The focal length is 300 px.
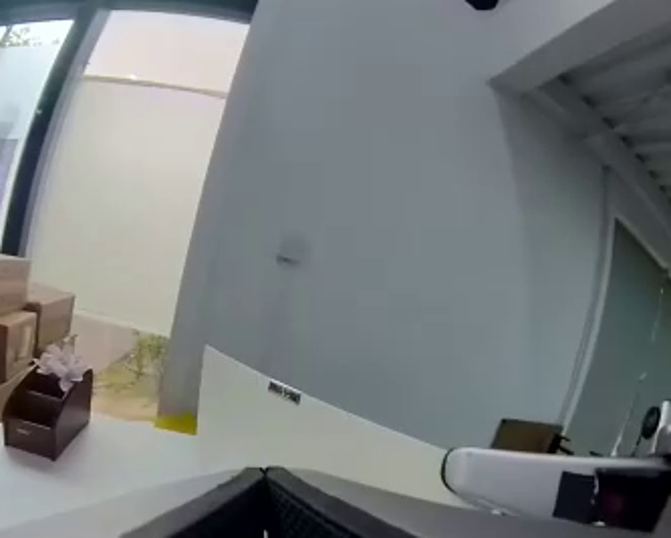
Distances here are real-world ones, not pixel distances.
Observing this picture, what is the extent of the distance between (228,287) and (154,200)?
0.631m

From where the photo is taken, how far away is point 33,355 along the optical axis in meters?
0.655

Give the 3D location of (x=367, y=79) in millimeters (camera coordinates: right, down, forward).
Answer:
(163, -805, 1251)

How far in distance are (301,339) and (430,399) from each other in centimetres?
67.3

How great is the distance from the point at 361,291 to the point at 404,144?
0.642 metres

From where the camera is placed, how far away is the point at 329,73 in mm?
1199

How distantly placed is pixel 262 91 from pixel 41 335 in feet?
4.009

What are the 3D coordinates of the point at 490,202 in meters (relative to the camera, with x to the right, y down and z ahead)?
(0.726, -0.319, 1.422)

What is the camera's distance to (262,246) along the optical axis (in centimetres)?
108.9

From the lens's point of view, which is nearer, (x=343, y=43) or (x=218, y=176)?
(x=218, y=176)

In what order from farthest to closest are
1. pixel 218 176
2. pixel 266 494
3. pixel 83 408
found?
pixel 218 176 → pixel 83 408 → pixel 266 494

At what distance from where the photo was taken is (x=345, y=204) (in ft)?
3.918

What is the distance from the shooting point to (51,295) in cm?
81.9

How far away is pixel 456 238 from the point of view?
1.351m

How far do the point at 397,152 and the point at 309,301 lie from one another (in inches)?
28.17

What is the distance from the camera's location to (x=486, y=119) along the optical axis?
1.443m

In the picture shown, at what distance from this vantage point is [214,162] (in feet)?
3.380

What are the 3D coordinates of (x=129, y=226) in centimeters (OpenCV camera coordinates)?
(-93.4, -23.0, 120.9)

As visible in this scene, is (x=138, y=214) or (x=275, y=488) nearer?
(x=275, y=488)

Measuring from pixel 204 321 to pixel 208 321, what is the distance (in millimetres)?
15

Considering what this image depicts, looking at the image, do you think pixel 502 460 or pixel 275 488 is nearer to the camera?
pixel 275 488

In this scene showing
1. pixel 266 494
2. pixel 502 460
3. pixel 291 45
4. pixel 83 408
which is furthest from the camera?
pixel 291 45

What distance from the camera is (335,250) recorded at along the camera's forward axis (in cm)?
117.4
